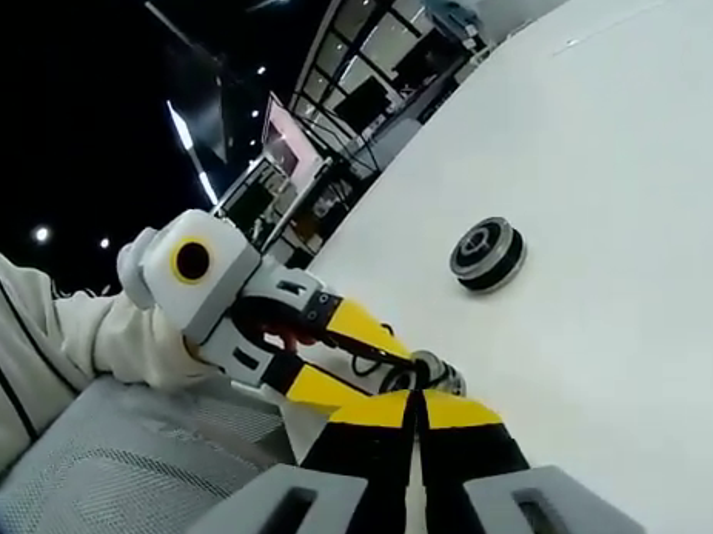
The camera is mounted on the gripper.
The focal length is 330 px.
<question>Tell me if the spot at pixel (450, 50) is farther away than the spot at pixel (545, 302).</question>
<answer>yes</answer>
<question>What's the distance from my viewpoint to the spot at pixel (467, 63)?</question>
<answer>Its depth is about 202.9 cm.</answer>
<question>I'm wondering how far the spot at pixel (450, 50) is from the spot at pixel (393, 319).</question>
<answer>Roughly 269.6 cm in a straight line.</answer>
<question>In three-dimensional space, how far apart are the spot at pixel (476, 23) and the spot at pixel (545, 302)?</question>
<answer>That's roughly 263.3 cm.</answer>
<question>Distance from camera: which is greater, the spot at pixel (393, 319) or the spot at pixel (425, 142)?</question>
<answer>It's the spot at pixel (425, 142).</answer>
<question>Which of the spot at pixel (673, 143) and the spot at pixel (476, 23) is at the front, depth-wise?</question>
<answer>The spot at pixel (673, 143) is closer to the camera.</answer>
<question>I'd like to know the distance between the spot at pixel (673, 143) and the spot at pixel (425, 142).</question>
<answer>Just about 52.1 cm.</answer>
